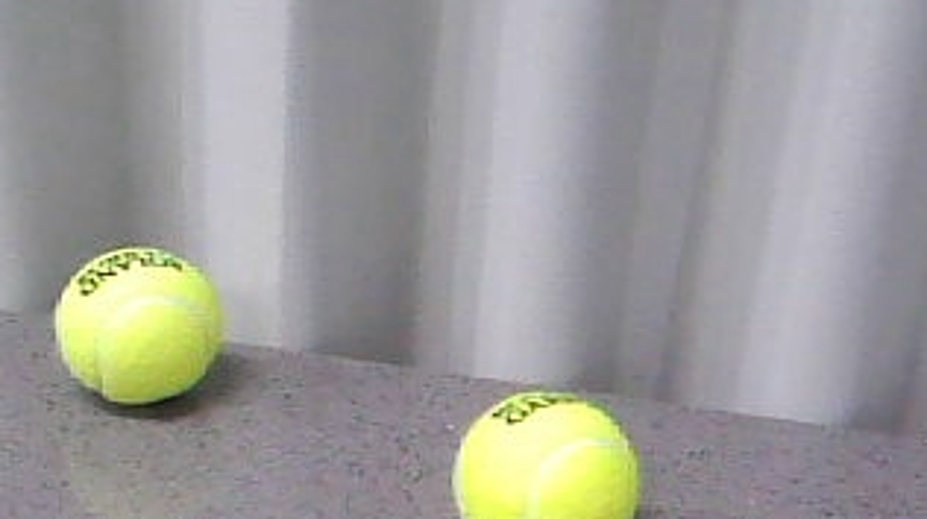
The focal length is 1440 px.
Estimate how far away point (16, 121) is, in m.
0.667
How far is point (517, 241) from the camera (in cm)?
66.4
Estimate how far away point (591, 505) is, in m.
0.504
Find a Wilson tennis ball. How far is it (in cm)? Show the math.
Position in the image: (136, 318)
Opposite edges: (57, 325), (221, 325)
Size in the image = 221 - 57 = 164 px
Real size ≈ 6.7 cm
Depth = focal length * real size / size in the image = 1440 * 6.7 / 164 = 58.8 cm
